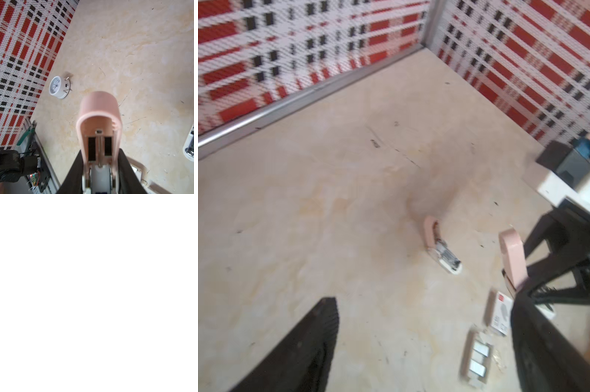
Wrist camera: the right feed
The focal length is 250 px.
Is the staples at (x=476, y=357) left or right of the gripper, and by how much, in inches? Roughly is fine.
Close to 3 inches right.
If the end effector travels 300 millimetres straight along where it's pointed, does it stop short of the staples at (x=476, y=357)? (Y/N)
N
